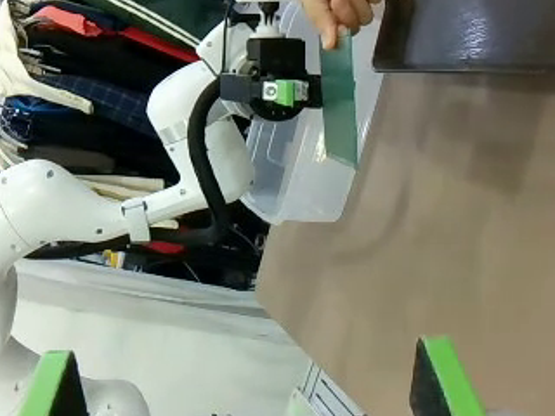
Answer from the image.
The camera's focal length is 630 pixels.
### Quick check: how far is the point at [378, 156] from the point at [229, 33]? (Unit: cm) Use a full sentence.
From the point at [378, 156] to the point at [229, 33] it is 27.4 cm.

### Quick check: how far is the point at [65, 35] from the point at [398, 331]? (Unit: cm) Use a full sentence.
From the point at [65, 35] to the point at [398, 331] it is 146.7 cm.

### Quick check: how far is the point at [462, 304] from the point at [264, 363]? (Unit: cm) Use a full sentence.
From the point at [462, 304] to the point at [264, 363] it is 142.5 cm.

